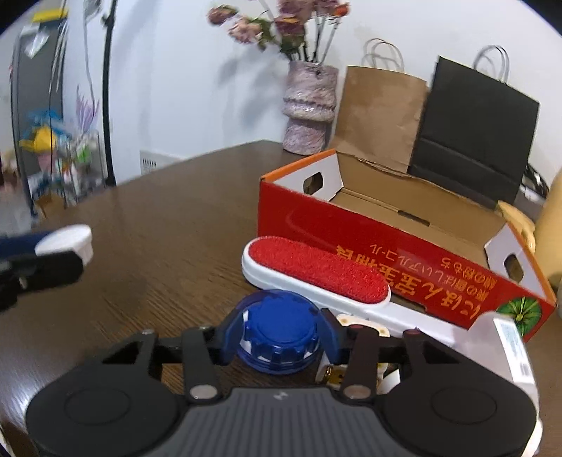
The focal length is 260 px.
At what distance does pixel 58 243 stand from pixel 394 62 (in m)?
0.71

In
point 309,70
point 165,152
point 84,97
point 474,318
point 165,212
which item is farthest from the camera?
point 84,97

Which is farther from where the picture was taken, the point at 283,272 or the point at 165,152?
the point at 165,152

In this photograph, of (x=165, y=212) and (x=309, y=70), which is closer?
(x=165, y=212)

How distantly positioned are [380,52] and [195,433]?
734 mm

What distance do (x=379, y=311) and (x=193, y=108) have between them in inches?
38.44

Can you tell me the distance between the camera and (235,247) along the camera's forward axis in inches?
10.76

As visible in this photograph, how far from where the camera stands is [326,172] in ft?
1.23

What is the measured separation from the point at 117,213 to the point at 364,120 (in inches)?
21.45

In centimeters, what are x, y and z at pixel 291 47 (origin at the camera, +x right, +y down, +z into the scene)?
(2.1, -48.3, 47.4)

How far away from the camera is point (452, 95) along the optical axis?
0.37 meters

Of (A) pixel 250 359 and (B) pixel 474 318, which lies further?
(B) pixel 474 318

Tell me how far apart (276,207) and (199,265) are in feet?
0.30

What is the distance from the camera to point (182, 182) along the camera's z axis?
15.81 inches

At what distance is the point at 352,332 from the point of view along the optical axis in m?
0.10

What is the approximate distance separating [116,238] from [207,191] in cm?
16.4

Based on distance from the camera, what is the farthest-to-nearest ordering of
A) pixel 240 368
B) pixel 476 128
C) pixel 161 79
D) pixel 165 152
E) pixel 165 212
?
pixel 165 152
pixel 161 79
pixel 476 128
pixel 165 212
pixel 240 368

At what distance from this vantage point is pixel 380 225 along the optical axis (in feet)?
0.67

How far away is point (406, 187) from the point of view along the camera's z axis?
381 millimetres

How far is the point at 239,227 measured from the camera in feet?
1.00

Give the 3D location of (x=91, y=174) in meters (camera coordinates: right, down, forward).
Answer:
(-1.335, -0.557, 1.412)

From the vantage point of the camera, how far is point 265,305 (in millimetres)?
149

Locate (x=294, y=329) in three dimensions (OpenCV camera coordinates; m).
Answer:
(0.007, 0.042, 0.140)
